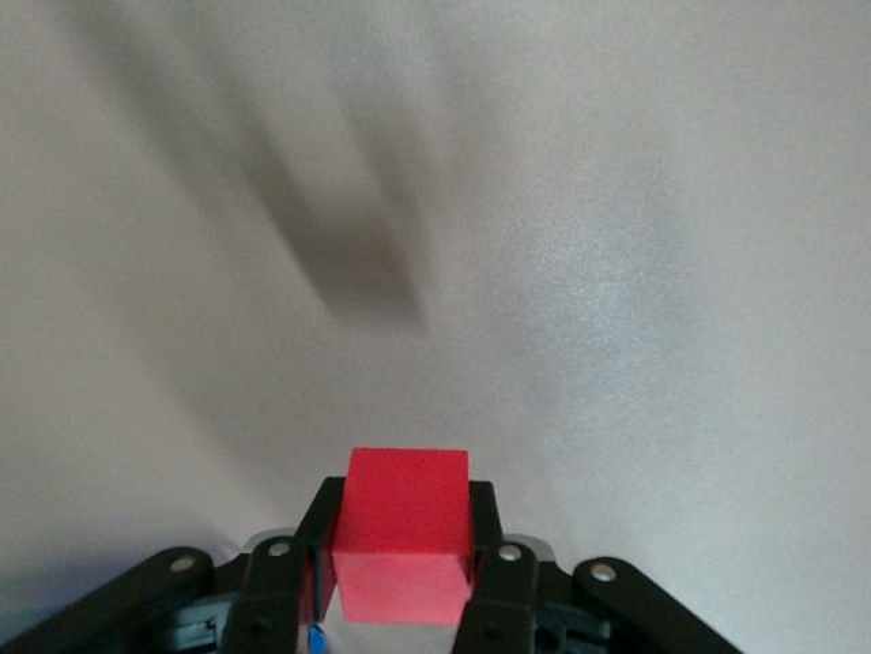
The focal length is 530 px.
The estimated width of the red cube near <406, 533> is 3.4cm.
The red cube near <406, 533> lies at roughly 13.0cm from the camera.
